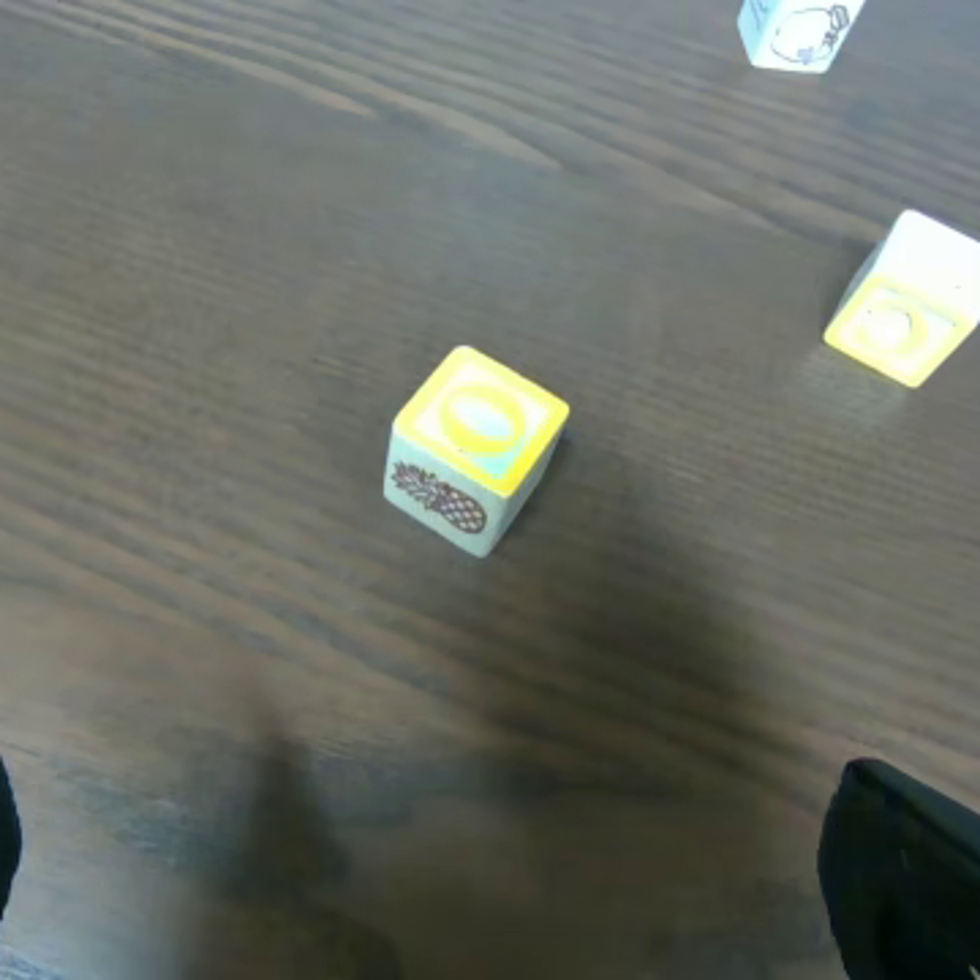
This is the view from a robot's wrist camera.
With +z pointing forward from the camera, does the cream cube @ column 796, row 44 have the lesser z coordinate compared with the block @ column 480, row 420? No
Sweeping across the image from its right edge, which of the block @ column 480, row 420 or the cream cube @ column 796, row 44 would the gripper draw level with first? The cream cube
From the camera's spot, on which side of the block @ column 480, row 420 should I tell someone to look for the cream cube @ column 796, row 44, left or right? Right
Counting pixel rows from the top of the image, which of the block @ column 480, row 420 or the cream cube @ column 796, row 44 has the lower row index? The cream cube
